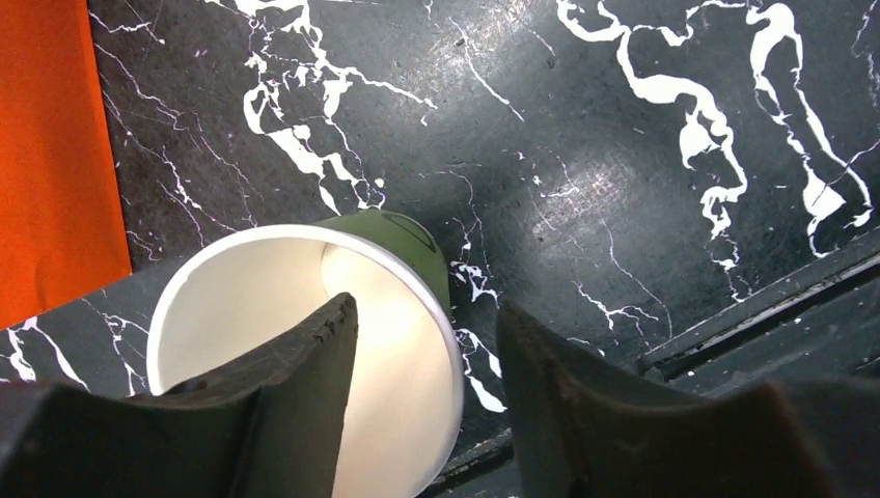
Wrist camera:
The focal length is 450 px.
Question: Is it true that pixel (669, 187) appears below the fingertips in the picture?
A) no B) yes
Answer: A

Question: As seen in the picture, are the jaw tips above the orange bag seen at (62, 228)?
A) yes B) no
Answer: B

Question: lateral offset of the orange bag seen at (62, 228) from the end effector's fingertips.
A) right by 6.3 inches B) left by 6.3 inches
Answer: B

